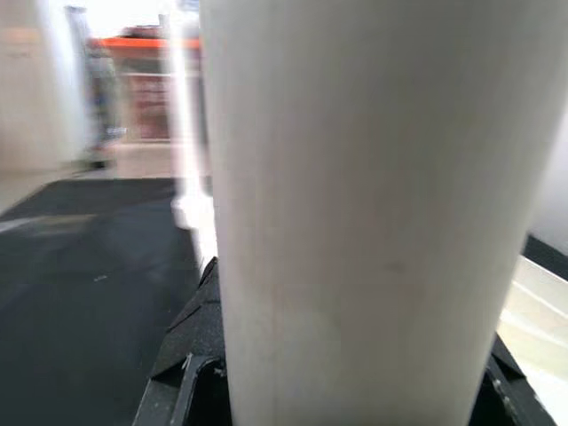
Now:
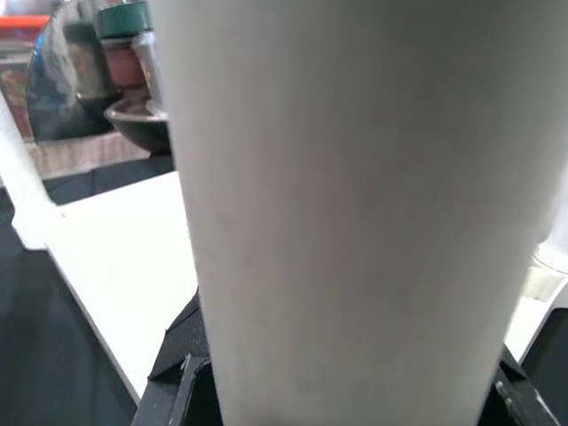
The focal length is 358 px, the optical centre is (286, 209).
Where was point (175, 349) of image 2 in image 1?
on the gripper
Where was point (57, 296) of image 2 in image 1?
[191, 273]
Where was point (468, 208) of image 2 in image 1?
out of view
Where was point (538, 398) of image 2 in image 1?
on the gripper
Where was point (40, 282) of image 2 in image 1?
[180, 258]
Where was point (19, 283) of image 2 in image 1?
[165, 255]
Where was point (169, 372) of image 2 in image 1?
on the gripper
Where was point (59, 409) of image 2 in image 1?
hidden
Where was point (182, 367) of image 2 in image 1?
on the gripper
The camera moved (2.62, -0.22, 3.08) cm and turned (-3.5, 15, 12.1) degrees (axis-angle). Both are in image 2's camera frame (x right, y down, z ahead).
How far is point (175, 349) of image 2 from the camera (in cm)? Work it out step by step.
In image 1: it moves with the camera, so can't triangulate
Estimated depth ≈ 6.8 cm
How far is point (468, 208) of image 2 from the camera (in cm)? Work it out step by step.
In image 1: out of view, so can't triangulate
Estimated depth ≈ 4.4 cm
